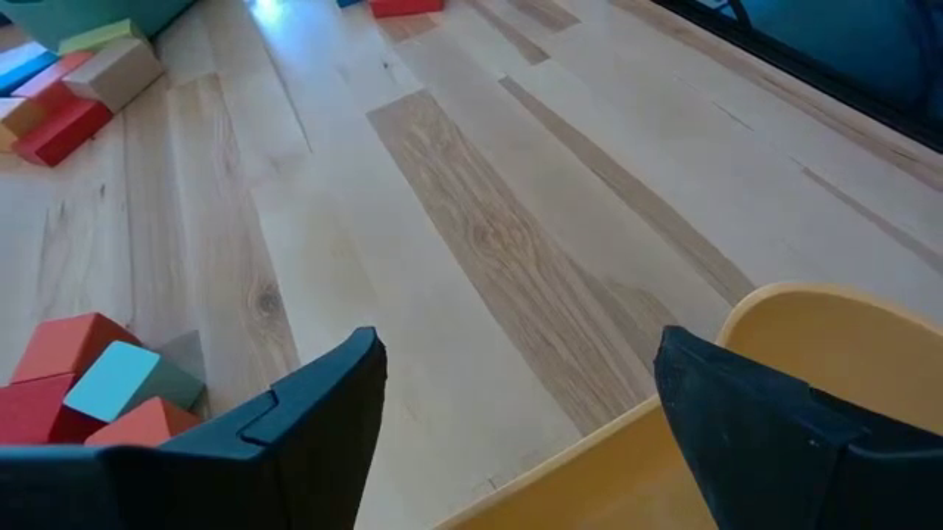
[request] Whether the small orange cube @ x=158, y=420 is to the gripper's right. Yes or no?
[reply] no
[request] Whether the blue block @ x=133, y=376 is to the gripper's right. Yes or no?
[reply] no
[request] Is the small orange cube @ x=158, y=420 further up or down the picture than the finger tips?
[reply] down
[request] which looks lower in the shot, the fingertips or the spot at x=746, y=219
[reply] the fingertips
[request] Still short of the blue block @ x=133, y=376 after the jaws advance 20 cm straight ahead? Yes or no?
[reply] no
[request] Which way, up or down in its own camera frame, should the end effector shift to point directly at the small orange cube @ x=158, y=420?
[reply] down
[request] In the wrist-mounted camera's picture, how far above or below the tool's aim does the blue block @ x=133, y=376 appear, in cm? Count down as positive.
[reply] +5
